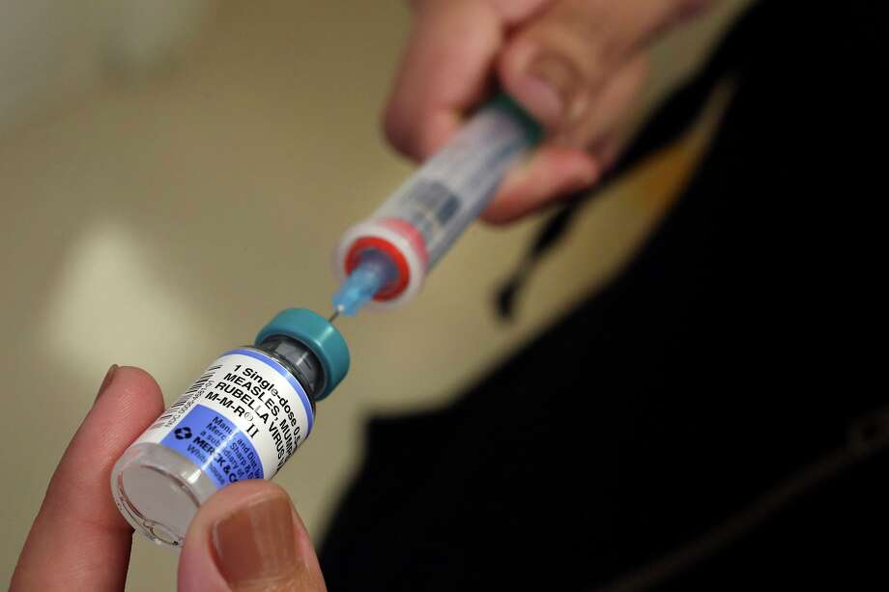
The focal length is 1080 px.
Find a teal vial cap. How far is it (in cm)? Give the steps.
Position in the image: (314, 342)
Endpoints: (279, 312), (347, 372)
Size in pixels = √((347 − 279)² + (372 − 312)²) = 91 px
True size ≈ 1.4 cm
Distance = focal length × true size / size in pixels = 1080 × 1.4 / 91 = 16.6 cm
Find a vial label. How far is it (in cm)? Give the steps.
Position in the image: (237, 419)
Endpoints: (136, 442), (306, 396)
Size in pixels = √((306 − 136)² + (442 − 396)²) = 176 px
True size ≈ 2.4 cm
Distance = focal length × true size / size in pixels = 1080 × 2.4 / 176 = 14.7 cm
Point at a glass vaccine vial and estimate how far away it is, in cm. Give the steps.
Position in the image: (231, 424)
Endpoints: (127, 519), (335, 327)
Size in pixels = √((335 − 127)² + (519 − 327)²) = 283 px
True size ≈ 3.9 cm
Distance = focal length × true size / size in pixels = 1080 × 3.9 / 283 = 14.9 cm
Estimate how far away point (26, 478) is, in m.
0.164
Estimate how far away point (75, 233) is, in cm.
21.9
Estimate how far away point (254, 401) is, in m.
0.147
